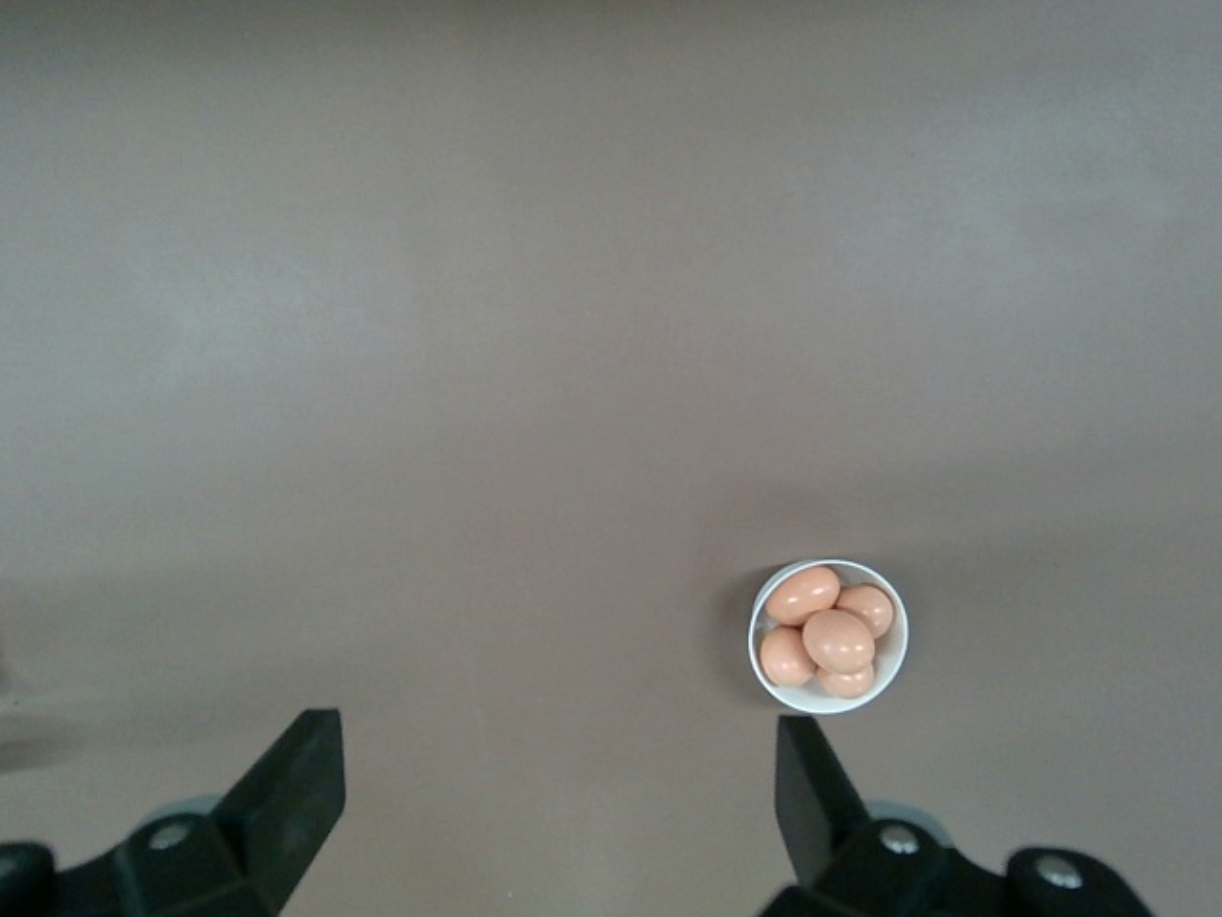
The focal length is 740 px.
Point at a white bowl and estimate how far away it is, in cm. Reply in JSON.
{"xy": [808, 698], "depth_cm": 55.3}
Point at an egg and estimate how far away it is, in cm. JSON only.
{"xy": [804, 593], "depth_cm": 54.7}
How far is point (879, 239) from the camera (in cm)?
54.7
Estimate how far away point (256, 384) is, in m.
0.553
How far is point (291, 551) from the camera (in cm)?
57.2
